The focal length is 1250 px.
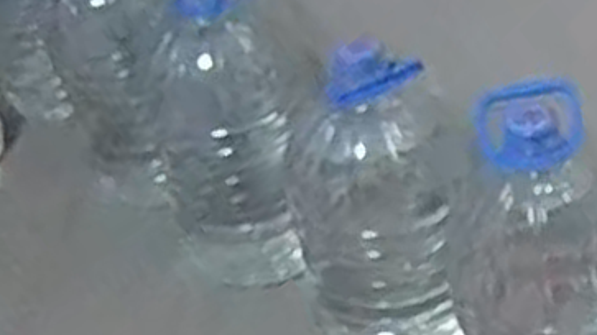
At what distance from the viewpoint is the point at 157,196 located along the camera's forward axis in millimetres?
1994

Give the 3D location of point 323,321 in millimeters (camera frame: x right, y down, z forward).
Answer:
(35, 216, 1770)

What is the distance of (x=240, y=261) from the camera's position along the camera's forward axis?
74.98 inches

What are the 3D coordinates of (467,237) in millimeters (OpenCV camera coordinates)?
(197, 82, 1452)

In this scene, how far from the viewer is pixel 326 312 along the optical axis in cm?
174.6

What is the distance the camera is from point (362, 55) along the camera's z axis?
146.0cm

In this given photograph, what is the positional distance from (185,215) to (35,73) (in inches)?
18.77

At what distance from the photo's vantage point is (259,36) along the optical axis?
5.751ft

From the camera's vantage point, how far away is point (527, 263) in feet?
4.71

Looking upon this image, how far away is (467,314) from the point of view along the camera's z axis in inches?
60.15

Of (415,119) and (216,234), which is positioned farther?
(216,234)

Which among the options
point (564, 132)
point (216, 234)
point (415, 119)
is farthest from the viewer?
point (216, 234)

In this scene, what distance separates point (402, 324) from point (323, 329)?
0.21m

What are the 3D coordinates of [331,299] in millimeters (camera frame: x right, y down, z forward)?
(45, 181, 1718)

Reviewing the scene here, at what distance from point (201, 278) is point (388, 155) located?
0.58 m

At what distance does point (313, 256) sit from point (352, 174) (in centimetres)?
22.8

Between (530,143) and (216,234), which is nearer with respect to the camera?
(530,143)

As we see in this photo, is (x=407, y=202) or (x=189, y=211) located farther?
(x=189, y=211)

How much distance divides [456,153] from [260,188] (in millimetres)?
376

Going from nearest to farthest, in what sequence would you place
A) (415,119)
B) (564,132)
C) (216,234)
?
(564,132), (415,119), (216,234)

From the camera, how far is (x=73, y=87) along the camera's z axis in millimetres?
2227

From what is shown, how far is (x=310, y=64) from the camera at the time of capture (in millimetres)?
1795

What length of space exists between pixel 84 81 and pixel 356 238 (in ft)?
2.66
